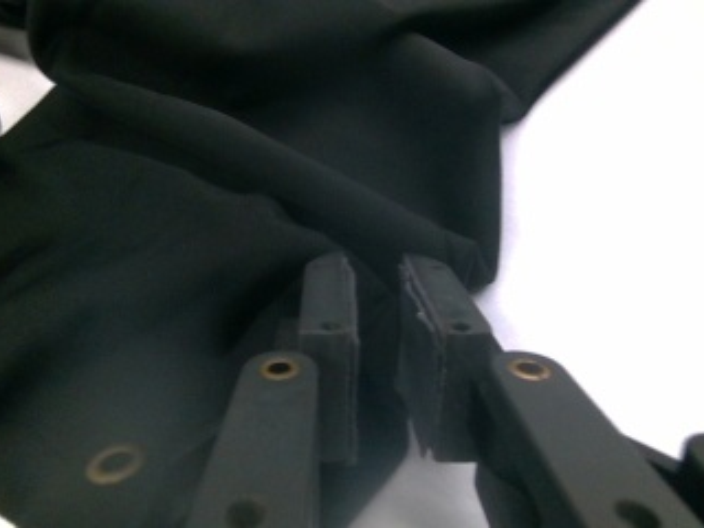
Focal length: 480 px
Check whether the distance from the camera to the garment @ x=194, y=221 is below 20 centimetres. Yes
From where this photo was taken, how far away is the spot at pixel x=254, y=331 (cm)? 10.4 centimetres
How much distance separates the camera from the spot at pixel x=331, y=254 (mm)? 107 millimetres
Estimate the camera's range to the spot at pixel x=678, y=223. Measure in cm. 14.5 centimetres
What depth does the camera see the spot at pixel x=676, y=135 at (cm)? 16.4 centimetres
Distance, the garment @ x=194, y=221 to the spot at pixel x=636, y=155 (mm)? 141 millimetres
